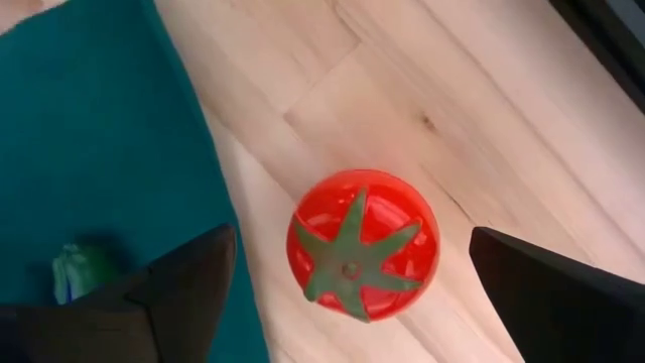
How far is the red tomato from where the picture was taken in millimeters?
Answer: 105
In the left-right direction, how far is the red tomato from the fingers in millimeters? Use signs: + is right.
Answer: 4
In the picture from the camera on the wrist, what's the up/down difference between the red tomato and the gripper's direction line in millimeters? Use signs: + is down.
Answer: -5
